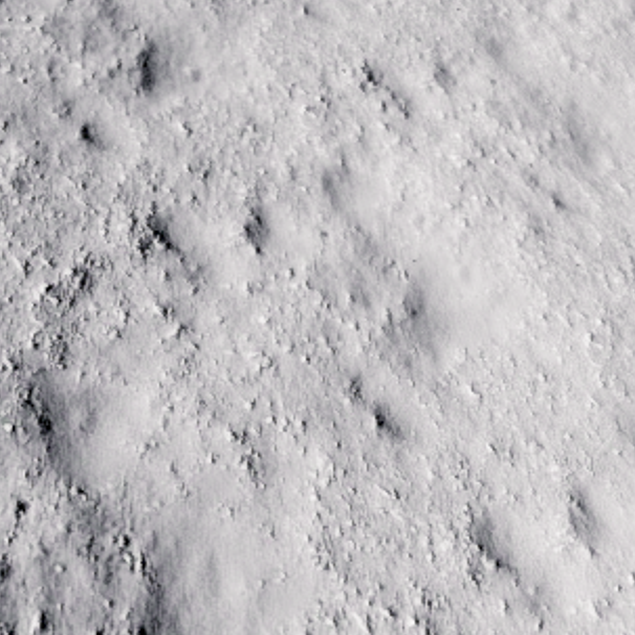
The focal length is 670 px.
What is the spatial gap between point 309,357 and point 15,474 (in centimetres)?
289

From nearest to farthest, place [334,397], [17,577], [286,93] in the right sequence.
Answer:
[17,577] → [334,397] → [286,93]

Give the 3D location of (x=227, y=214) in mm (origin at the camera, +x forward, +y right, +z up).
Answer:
(6950, -979, 1097)

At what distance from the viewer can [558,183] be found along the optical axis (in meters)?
9.20

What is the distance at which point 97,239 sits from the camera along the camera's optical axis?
241 inches

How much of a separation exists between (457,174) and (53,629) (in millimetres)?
6680

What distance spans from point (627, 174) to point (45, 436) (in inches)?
325

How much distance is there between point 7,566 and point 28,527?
298 mm

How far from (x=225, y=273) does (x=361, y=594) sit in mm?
3060

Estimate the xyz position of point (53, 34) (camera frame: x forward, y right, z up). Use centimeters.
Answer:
(696, -298, 321)

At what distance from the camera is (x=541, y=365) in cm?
769

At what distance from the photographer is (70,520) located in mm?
4999

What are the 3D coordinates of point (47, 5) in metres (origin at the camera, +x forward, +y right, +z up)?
(7.11, -3.13, 3.63)

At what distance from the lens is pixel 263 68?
821cm

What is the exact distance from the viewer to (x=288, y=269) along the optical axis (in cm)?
698

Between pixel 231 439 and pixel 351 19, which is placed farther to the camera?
pixel 351 19

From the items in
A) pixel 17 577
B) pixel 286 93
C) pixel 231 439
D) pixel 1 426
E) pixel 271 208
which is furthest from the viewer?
pixel 286 93

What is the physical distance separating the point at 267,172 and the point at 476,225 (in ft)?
8.64

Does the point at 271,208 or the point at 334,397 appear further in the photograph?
the point at 271,208

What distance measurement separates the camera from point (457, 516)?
258 inches

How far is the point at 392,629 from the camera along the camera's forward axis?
5804 mm

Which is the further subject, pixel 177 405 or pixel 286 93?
pixel 286 93

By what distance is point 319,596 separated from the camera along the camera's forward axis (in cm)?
565
